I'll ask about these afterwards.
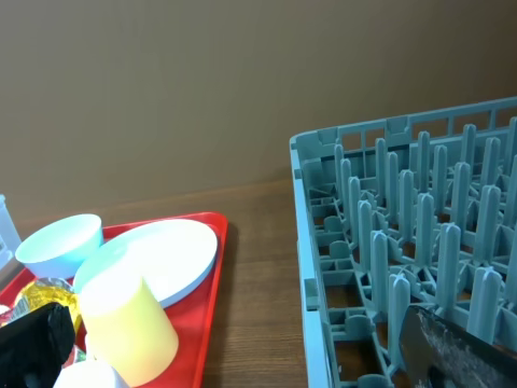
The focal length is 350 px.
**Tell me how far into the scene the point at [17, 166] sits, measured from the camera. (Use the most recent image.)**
25.1 inches

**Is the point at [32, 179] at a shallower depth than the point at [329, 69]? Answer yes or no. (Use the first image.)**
no

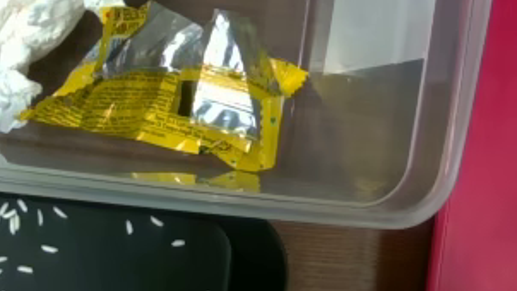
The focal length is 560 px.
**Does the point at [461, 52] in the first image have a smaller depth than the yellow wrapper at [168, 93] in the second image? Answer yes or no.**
no

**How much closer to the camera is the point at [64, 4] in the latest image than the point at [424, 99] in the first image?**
15.1 inches

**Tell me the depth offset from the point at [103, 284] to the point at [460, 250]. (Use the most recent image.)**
2.3 inches

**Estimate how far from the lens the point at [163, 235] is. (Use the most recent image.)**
9.1 inches

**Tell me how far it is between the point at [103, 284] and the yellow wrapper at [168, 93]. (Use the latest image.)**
3.4 inches

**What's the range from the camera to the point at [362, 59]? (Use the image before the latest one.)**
21.3 inches

